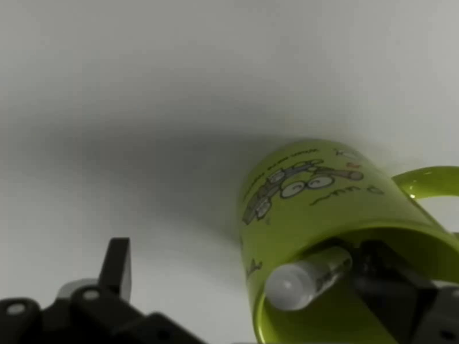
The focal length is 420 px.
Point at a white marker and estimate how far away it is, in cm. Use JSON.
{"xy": [301, 278], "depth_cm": 13.3}
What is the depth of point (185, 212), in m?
0.250
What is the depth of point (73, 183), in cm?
24.7
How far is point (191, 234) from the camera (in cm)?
25.6
